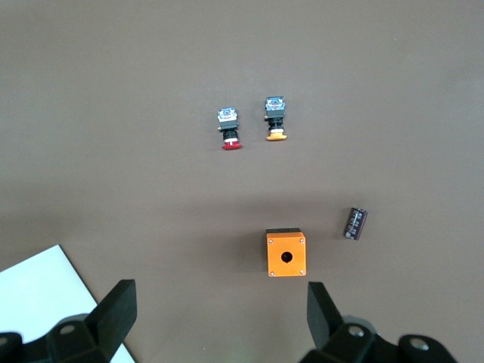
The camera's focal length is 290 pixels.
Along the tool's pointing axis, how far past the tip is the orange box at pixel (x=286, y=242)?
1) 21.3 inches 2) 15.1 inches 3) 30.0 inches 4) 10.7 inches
2
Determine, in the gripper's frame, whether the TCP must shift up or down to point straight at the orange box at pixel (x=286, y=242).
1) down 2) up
1
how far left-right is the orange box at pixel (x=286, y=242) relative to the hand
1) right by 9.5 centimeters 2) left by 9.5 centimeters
1
